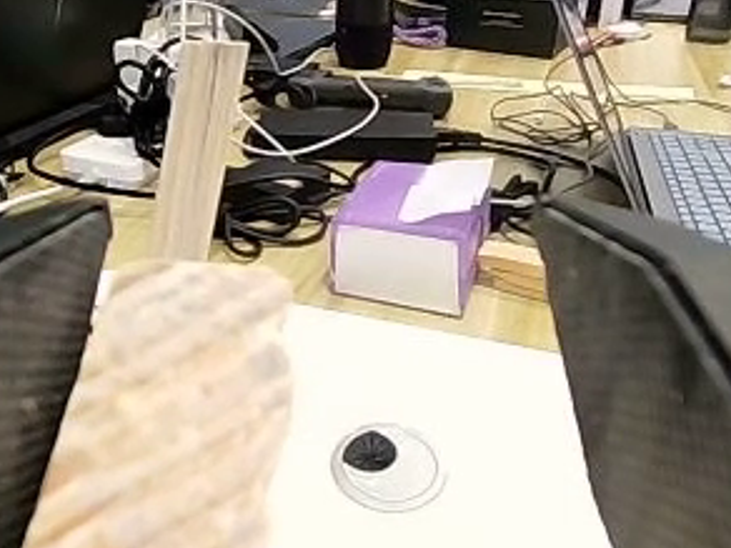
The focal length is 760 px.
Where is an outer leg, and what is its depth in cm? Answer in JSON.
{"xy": [146, 476], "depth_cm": 7.7}
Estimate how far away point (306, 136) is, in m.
0.780
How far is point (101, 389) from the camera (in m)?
0.084
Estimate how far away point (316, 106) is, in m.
0.915
